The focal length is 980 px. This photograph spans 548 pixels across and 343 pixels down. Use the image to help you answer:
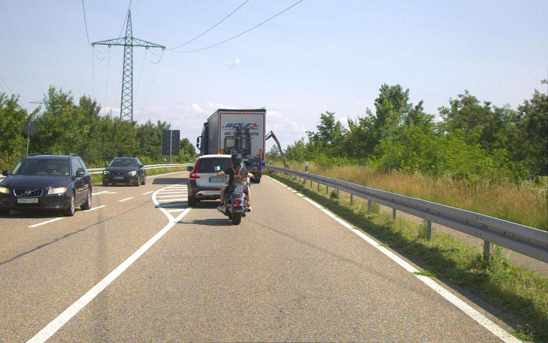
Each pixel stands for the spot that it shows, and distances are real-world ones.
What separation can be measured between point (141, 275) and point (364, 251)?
4456 millimetres

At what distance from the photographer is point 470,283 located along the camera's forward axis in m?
11.2

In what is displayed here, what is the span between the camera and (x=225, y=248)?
1559 centimetres

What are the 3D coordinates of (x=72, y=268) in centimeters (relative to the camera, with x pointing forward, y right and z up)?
(1267, -258, -129)

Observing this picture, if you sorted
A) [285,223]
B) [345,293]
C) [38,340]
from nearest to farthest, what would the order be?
[38,340]
[345,293]
[285,223]

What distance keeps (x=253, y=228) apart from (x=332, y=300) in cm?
977

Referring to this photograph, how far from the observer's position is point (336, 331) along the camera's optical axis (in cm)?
839

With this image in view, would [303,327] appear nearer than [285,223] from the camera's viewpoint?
Yes

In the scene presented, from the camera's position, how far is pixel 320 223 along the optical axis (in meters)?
21.7

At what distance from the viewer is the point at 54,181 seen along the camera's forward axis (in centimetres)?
2381

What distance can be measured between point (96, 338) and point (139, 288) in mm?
3117

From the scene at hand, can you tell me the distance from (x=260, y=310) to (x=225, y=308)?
1.22ft

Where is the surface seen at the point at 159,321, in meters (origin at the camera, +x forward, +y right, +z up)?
(8.93, -1.03, -1.39)

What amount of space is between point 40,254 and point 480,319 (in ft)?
25.1

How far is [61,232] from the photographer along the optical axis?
61.0 feet

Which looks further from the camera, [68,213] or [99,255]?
[68,213]

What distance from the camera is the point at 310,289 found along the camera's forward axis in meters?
10.9

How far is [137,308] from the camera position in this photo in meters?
9.62

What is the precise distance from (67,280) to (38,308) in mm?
2114

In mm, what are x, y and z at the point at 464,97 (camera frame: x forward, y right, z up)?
(64859, 12780, 4638)

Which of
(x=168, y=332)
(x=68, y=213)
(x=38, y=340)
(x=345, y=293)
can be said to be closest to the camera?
(x=38, y=340)

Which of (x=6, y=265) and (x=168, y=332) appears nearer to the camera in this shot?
(x=168, y=332)

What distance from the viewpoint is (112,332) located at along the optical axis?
834 cm
